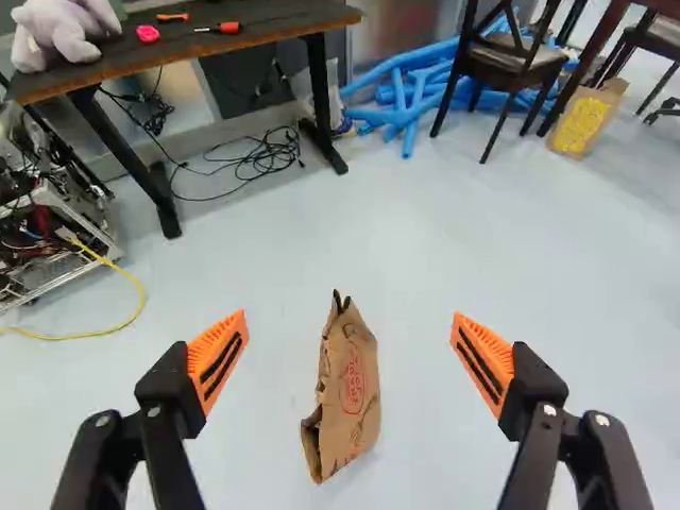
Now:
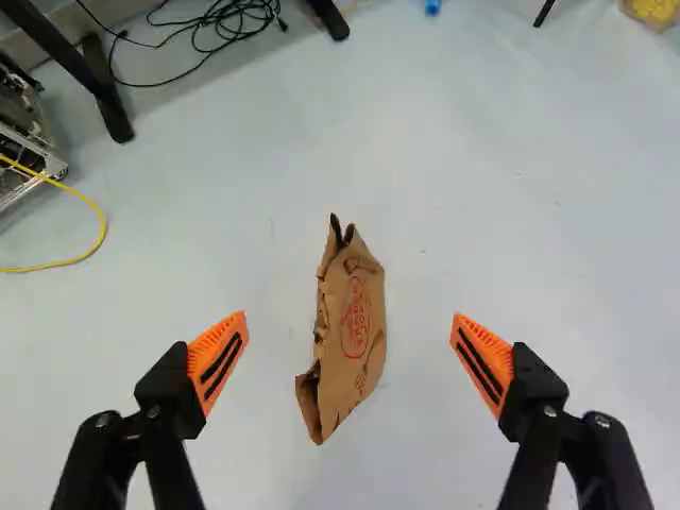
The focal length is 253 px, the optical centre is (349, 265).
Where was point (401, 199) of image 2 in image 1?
[389, 283]
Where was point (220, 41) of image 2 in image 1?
[256, 173]
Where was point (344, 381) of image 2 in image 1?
[342, 432]
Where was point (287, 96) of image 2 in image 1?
[302, 209]
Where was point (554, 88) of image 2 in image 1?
[501, 203]
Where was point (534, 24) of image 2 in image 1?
[480, 162]
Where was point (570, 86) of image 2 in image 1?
[513, 201]
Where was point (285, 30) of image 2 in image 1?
[303, 167]
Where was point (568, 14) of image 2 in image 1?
[506, 153]
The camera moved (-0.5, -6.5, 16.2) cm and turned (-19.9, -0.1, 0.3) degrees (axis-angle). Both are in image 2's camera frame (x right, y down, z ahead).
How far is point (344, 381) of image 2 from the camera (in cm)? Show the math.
In image 1: (342, 432)
Lens distortion: small
Corrected for the turn = (342, 432) rotated by (19.9, 0.1, -0.3) degrees = (344, 326)
Shift in y = 326 − 381 = -55 px
Pixels from centre = 326 − 265 = 61 px
Depth = (focal length × move down − pixels from centre × move ahead) ÷ shift = (253 × (-6.5) − 61 × 16.2) ÷ (-55) = (-1644.5 − 988.2) ÷ (-55) = -2632.7 ÷ (-55) = 47.9 cm
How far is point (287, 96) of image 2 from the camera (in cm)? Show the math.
In image 1: (302, 209)
Lens distortion: small
Corrected for the turn = (302, 209) rotated by (19.9, 0.1, -0.3) degrees = (295, 105)
Shift in y = 105 − 96 = 9 px, too small to triangulate
Depth by eye ≈ 92.6 cm
